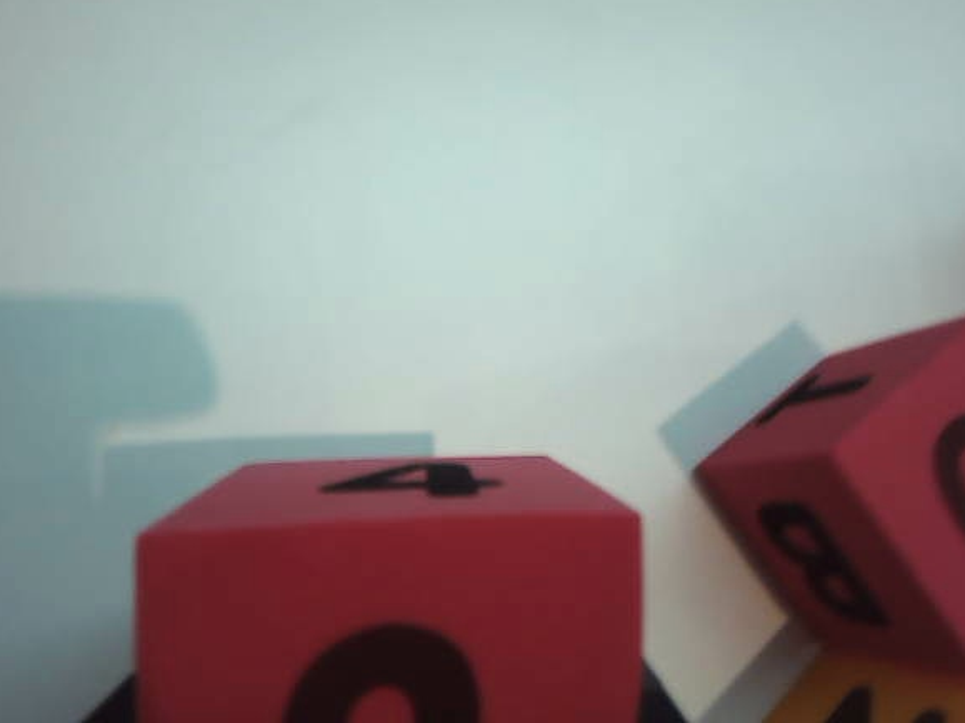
If the yellow block seen at [844, 688] and the red cube seen at [455, 590] were both pushed rightward across the camera's view, which of the yellow block seen at [844, 688] or the red cube seen at [455, 590] would be in the lead? Answer: The yellow block.
Could a small rightward step, from the camera's view, help line the gripper up with the yellow block seen at [844, 688]? Answer: Yes.
Which would a lidar pulse from the camera bounce back from sooner: the yellow block seen at [844, 688] or the red cube seen at [455, 590]? Answer: The red cube.
